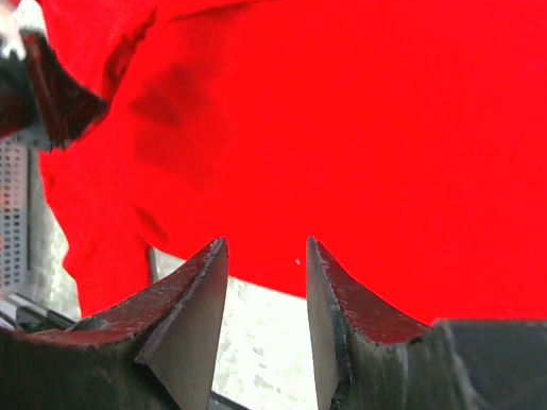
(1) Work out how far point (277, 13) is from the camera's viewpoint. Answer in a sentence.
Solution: I'd say 32.4 centimeters.
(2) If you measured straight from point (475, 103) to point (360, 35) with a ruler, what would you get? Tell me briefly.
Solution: 9.2 centimeters
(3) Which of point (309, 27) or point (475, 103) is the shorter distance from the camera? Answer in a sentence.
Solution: The closer one is point (475, 103).
